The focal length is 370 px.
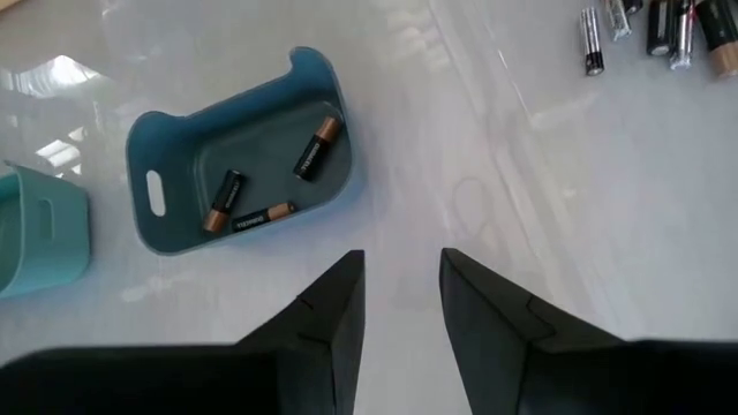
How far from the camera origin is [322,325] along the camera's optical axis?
63 millimetres

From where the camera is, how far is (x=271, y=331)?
61 mm

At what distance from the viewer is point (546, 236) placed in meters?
0.237

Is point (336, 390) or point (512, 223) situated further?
point (512, 223)

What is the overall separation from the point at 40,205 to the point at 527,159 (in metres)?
0.358

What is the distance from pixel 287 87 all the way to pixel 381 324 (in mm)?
178

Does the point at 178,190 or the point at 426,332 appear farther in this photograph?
the point at 178,190

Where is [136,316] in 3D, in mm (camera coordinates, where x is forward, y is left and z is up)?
(305, 189, -90)

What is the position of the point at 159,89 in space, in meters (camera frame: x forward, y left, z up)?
(0.335, 0.186, 0.106)

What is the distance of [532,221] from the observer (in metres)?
0.241

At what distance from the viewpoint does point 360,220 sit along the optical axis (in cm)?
26.9

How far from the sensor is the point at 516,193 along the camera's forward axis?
0.246m

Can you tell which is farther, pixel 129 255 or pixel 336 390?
pixel 129 255

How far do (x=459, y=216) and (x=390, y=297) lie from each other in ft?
0.238

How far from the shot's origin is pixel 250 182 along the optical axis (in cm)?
29.2

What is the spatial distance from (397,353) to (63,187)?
30.2 cm

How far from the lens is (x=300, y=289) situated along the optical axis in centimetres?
27.3
